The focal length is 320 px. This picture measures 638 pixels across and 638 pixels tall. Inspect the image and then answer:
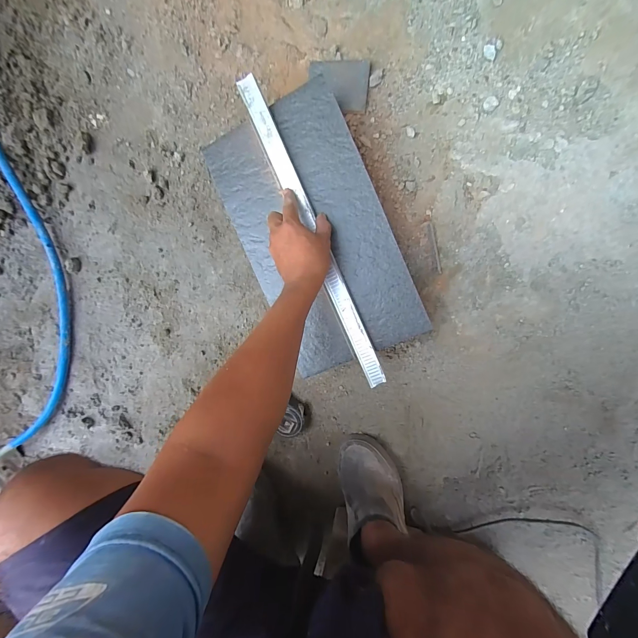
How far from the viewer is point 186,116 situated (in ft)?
2.015

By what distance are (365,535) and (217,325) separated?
0.455m

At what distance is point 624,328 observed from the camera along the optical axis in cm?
49.3

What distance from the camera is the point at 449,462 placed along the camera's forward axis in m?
0.592

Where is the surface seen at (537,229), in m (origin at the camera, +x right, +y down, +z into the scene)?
(0.328, -0.134, 0.487)

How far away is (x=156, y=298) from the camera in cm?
68.2

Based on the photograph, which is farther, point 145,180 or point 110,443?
point 110,443

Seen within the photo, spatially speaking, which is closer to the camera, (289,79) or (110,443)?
(289,79)

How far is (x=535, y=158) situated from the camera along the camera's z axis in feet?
1.537

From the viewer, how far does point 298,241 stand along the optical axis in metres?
0.416

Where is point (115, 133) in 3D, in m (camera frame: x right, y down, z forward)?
(-0.407, -0.370, 0.647)

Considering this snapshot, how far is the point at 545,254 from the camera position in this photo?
0.492m

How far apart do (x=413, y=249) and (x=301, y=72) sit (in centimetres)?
34.7

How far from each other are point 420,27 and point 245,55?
0.296 meters

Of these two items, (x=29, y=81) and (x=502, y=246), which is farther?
(x=29, y=81)

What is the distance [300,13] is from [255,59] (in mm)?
101

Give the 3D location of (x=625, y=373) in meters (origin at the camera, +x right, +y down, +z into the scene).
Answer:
(0.479, 0.084, 0.505)

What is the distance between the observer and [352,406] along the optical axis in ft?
2.011

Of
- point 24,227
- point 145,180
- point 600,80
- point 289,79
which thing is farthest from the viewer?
point 24,227

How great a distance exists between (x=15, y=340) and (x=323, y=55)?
0.900 m

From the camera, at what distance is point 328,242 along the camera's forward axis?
0.437 meters

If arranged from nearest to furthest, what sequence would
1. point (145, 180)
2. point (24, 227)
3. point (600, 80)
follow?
point (600, 80), point (145, 180), point (24, 227)

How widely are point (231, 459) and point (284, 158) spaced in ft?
1.346
